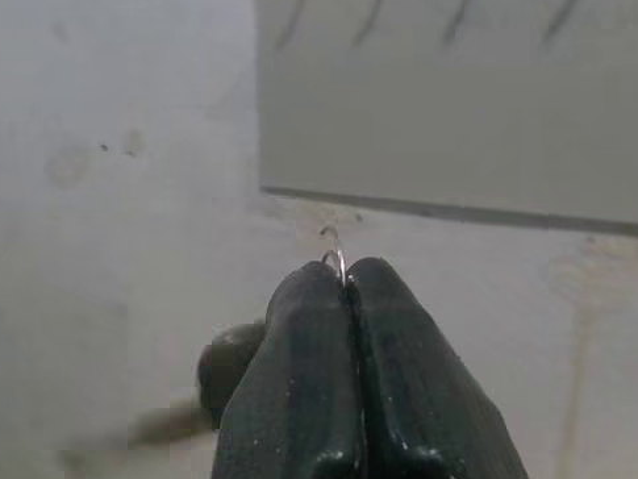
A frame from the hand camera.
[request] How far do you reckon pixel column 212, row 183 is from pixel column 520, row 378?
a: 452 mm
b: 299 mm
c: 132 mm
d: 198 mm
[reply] b
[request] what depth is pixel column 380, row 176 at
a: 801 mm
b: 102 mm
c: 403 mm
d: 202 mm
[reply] c
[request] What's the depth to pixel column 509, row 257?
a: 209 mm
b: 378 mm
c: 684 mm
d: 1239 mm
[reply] b
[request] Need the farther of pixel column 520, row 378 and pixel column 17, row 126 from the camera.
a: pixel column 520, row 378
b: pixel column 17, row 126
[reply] b
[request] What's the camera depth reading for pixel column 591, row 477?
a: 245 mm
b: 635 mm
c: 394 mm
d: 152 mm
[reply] c
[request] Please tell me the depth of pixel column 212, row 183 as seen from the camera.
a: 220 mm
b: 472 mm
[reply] b
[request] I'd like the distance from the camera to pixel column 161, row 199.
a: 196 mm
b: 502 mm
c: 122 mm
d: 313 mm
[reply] b
